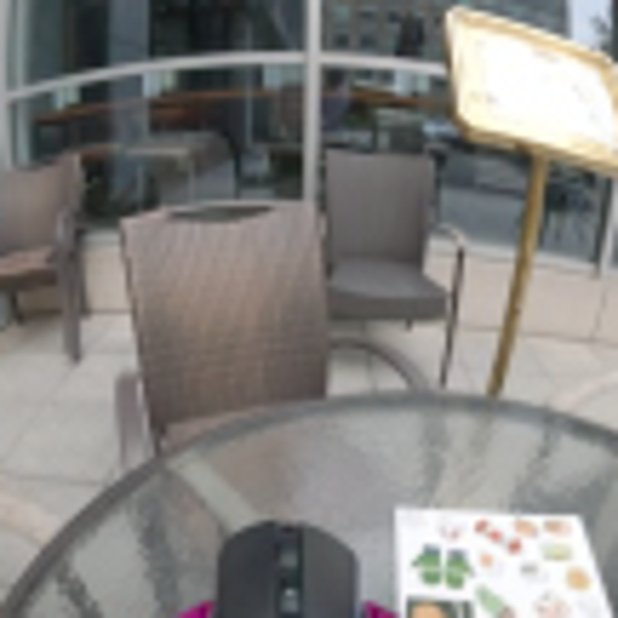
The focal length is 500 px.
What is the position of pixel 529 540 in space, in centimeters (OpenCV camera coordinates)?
(23.1, 22.4, 43.7)

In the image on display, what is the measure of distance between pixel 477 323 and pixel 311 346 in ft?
5.755

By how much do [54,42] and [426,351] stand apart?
2813mm

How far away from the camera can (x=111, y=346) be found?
2.455 meters

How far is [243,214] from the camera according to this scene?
1.270 metres

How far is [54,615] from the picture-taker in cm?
33.2

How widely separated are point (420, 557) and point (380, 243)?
6.736 feet

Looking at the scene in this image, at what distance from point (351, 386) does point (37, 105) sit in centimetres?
253.4

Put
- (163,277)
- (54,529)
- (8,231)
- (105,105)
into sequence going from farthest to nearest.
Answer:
(105,105) > (8,231) > (163,277) > (54,529)

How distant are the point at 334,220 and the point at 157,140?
1213 millimetres

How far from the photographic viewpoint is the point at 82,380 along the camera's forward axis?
2133 mm

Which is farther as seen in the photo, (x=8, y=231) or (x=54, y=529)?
(x=8, y=231)

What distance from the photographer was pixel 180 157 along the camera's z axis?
9.087 ft

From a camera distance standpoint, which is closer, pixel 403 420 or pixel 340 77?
pixel 403 420

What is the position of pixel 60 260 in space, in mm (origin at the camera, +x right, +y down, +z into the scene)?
(-1112, -267, 2077)

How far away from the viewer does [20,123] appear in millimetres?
2537

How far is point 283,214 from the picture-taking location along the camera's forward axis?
4.098ft

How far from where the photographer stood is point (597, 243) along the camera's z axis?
2673 mm

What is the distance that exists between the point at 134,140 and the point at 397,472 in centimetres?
275.5

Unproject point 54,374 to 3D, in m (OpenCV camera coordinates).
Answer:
(-1.218, 0.270, 2.174)

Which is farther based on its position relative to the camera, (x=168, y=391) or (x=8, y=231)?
(x=8, y=231)

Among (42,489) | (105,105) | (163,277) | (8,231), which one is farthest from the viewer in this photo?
(105,105)

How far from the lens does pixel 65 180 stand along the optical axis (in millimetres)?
2419
